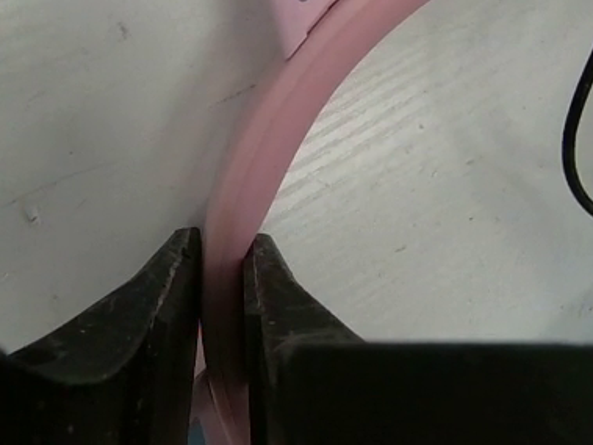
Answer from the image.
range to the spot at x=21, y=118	12.5 cm
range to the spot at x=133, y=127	13.2 cm
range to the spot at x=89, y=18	12.2 cm
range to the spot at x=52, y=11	11.9 cm
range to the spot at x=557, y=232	17.3 cm
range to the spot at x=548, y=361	3.6 cm
